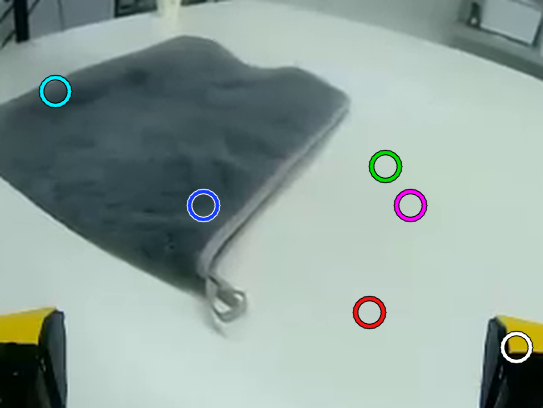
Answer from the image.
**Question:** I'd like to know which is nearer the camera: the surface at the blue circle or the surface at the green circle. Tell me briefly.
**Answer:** The surface at the blue circle is nearer.

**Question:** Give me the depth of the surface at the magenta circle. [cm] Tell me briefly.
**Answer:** It's roughly 33.0 centimeters from the lens.

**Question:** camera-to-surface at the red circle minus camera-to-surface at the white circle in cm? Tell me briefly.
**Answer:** Approximately 14.9 centimeters.

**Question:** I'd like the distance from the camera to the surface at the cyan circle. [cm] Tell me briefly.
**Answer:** Around 34.8 centimeters.

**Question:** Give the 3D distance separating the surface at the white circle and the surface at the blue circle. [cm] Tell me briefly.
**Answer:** 22.4 centimeters

